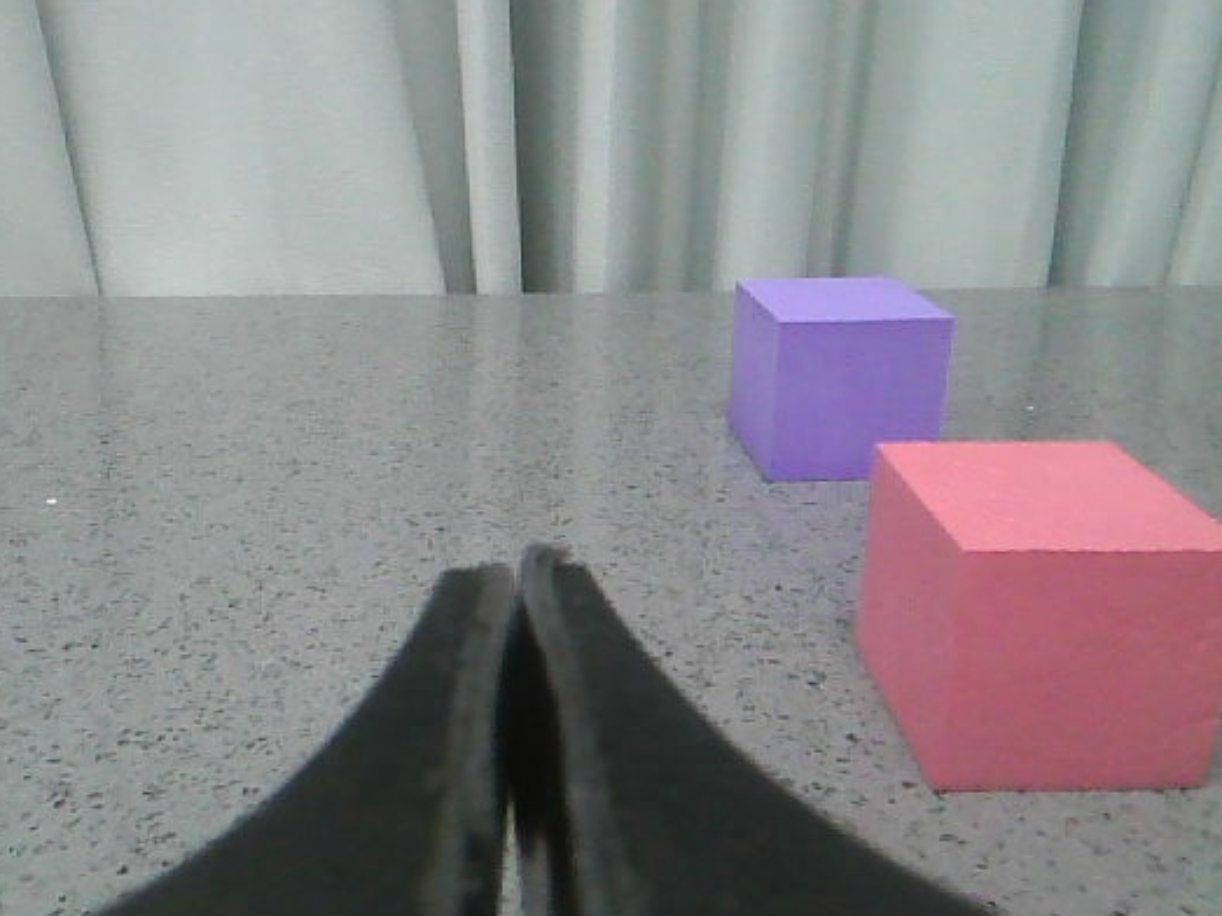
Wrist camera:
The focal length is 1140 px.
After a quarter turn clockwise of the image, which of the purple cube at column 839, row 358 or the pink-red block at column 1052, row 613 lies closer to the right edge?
The purple cube
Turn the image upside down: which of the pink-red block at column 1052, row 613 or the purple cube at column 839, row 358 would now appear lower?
The purple cube
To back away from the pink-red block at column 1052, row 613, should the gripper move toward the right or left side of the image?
Left
